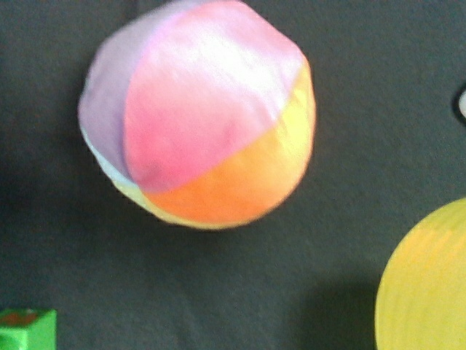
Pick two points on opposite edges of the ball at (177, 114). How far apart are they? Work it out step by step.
Physical span ≈ 10.8 cm
Edges: (79, 114), (314, 114)
Span in the image = 314 − 79 = 235 px
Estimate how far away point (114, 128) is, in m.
0.180
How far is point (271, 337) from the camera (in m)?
0.272
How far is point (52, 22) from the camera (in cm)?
27.3
